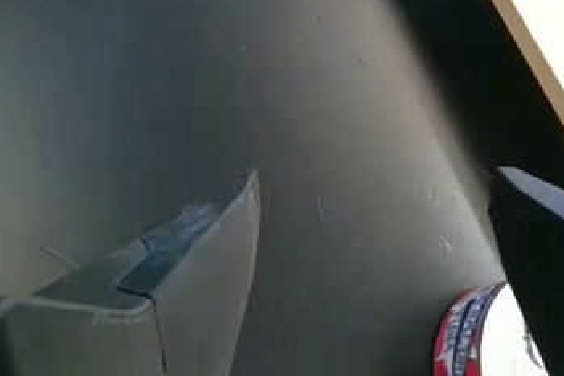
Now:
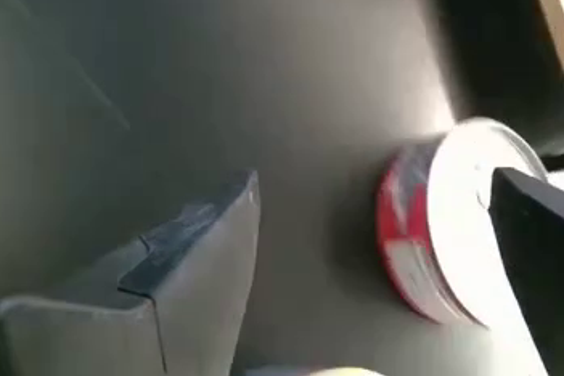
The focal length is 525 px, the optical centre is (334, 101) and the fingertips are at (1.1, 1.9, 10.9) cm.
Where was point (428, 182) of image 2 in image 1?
[480, 354]
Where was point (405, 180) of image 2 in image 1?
[458, 350]
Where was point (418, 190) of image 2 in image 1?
[472, 363]
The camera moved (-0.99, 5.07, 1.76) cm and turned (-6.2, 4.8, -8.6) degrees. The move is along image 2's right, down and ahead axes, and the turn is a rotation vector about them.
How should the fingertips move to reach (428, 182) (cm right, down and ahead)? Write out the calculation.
Match in image 1: (480, 354)
Lens distortion: small
Corrected for the turn = (480, 354) rotated by (6.2, -4.8, 8.6) degrees = (396, 298)
Shift in y = 298 - 182 = 116 px
Pixels from centre = 298 - 101 = 197 px
Depth = (focal length · move down - pixels from centre · move ahead) / shift = (525 · 5.07 - 197 · 1.76) / 116 = (2661.75 - 346.72) / 116 = 2315.03 / 116 = 20.0 cm
Right of the camera = (x - centre x) · depth / focal length = (428 - 334) · 20.0 / 525 = 3.6 cm
Down from the camera = (y - centre y) · depth / focal length = (182 - 101) · 20.0 / 525 = 3.1 cm
Offset = (right, down, depth) - fingertips = (3.6, 3.1, 20.0) - (1.1, 1.9, 10.9) = (2.5, 1.2, 9.1) cm
Between the fingers? no
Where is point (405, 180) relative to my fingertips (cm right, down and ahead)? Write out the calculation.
Match in image 1: (458, 350)
Lens distortion: small
Corrected for the turn = (458, 350) rotated by (6.2, -4.8, 8.6) degrees = (376, 292)
Shift in y = 292 - 180 = 112 px
Pixels from centre = 292 - 101 = 191 px
Depth = (focal length · move down - pixels from centre · move ahead) / shift = (525 · 5.07 - 191 · 1.76) / 112 = (2661.75 - 336.16) / 112 = 2325.59 / 112 = 20.8 cm
Right of the camera = (x - centre x) · depth / focal length = (405 - 334) · 20.8 / 525 = 2.8 cm
Down from the camera = (y - centre y) · depth / focal length = (180 - 101) · 20.8 / 525 = 3.1 cm
Offset = (right, down, depth) - fingertips = (2.8, 3.1, 20.8) - (1.1, 1.9, 10.9) = (1.7, 1.2, 9.9) cm
Between the fingers? no
